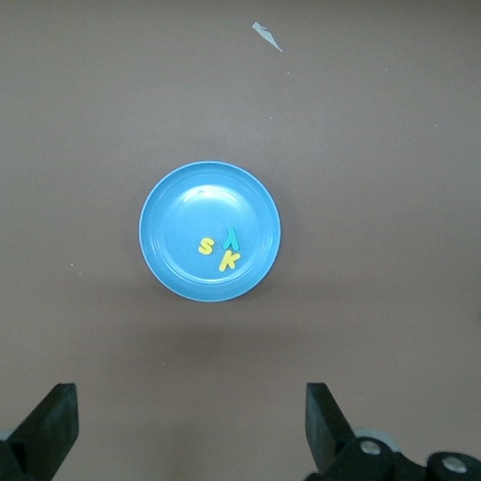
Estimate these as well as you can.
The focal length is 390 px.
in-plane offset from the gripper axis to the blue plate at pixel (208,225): left: 3 mm; up: 55 mm
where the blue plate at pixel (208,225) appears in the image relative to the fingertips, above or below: above
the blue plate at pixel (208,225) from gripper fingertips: 405 mm
